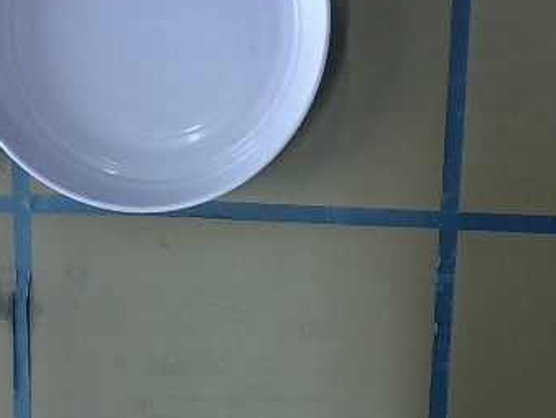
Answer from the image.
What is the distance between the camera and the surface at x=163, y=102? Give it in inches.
16.8 in

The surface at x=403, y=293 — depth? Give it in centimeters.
41.4 cm

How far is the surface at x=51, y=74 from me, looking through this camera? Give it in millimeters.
433 mm

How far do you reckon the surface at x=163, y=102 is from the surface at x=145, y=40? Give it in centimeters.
3.5 cm

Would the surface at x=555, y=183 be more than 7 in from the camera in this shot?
Yep

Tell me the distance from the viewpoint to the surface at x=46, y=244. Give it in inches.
17.6 in

